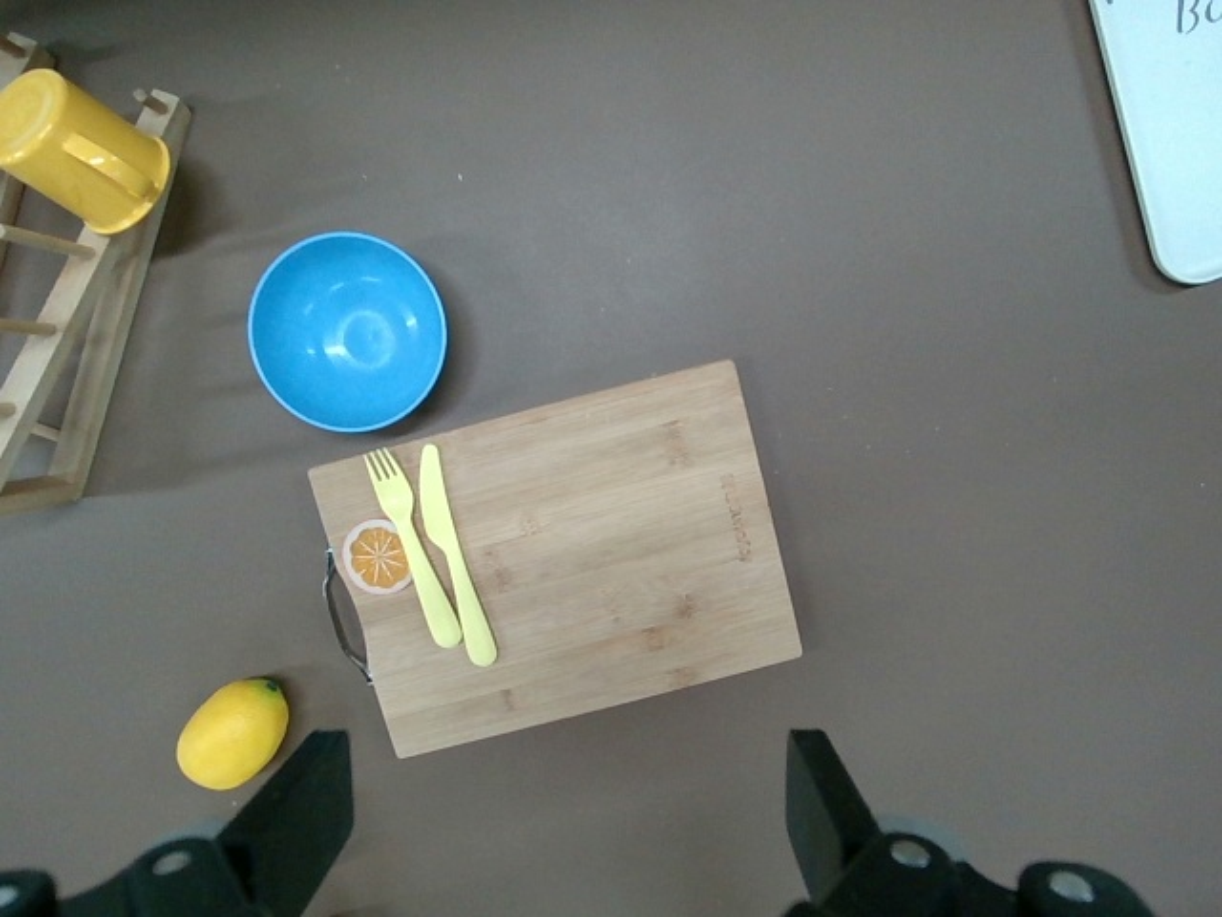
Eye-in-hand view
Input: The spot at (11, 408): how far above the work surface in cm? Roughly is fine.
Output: 8 centimetres
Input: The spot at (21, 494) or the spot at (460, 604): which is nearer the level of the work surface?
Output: The spot at (460, 604)
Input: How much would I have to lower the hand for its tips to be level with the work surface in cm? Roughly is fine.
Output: 41 centimetres
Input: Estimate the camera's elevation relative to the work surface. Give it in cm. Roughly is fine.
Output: 57 centimetres
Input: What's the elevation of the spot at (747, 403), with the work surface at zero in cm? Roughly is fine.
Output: 0 centimetres
